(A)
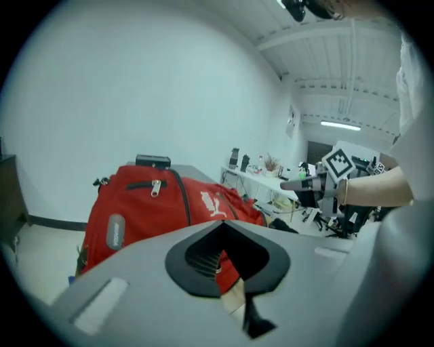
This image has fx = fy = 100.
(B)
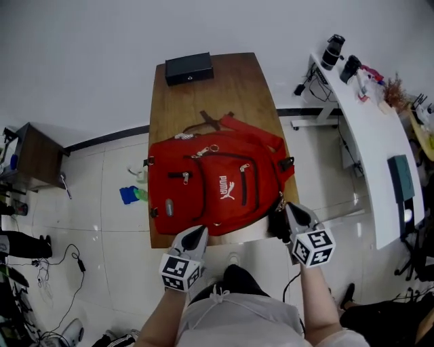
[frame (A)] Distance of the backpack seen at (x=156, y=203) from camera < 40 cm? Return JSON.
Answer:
{"value": true}
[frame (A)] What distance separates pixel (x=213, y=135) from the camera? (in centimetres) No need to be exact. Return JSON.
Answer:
{"value_cm": 108}
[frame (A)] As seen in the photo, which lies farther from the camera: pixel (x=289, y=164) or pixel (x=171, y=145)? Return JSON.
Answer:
{"value": "pixel (x=289, y=164)"}
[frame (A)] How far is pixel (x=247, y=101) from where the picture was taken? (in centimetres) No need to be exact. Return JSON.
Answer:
{"value_cm": 121}
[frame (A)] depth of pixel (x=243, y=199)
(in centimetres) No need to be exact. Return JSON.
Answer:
{"value_cm": 46}
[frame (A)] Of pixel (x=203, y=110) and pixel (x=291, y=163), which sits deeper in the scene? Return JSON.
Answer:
{"value": "pixel (x=291, y=163)"}
